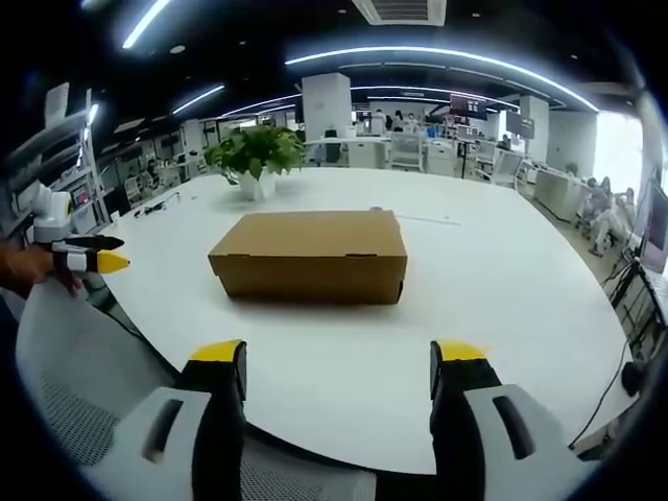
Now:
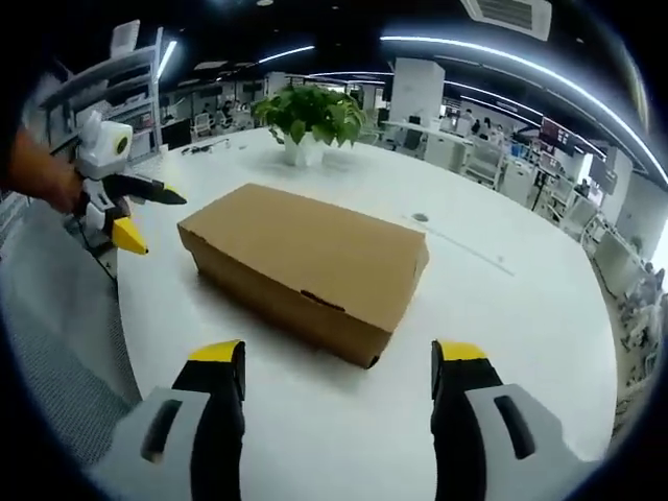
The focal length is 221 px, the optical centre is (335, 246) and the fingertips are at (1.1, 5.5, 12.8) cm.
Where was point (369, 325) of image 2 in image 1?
[395, 257]
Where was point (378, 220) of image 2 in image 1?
[355, 211]
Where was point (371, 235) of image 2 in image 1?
[362, 219]
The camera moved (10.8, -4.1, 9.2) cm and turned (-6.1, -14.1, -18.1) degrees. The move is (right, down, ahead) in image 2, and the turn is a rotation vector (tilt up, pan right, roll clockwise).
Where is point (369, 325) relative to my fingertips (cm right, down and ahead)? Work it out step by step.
In image 1: (395, 257)
Lens distortion: small
With the camera's turn undone = (395, 257) rotated by (6.1, 14.1, 18.1) degrees = (454, 263)
Shift in x = 454 − 369 = 85 px
Pixels from centre = 454 − 335 = 119 px
Depth = (focal length × move right − pixels from centre × move ahead) ÷ shift = (221 × 10.8 − 119 × 9.2) ÷ 85 = (2386.8 − 1094.8) ÷ 85 = 1292 ÷ 85 = 15.2 cm
Right of the camera ≈ 2.5 cm
Down from the camera ≈ 5.8 cm
From the fingertips = (right, down, depth) − fingertips = (2.5, 5.8, 15.2) − (1.1, 5.5, 12.8) = (1.4, 0.3, 2.4) cm
Between the fingers? no
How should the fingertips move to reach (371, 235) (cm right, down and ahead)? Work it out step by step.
In image 1: (362, 219)
Lens distortion: small
With the camera's turn undone = (362, 219) rotated by (6.1, 14.1, 18.1) degrees = (432, 212)
Shift in x = 432 − 371 = 61 px
Pixels from centre = 432 − 335 = 97 px
Depth = (focal length × move right − pixels from centre × move ahead) ÷ shift = (221 × 10.8 − 97 × 9.2) ÷ 61 = (2386.8 − 892.4) ÷ 61 = 1494.4 ÷ 61 = 24.5 cm
Right of the camera = (x − centre x) × depth ÷ focal length = (371 − 335) × 24.5 ÷ 221 = 4.0 cm
Down from the camera = (y − centre y) × depth ÷ focal length = (235 − 246) × 24.5 ÷ 221 = -1.2 cm
From the fingertips = (right, down, depth) − fingertips = (4.0, -1.2, 24.5) − (1.1, 5.5, 12.8) = (2.9, -6.7, 11.7) cm
Between the fingers? no
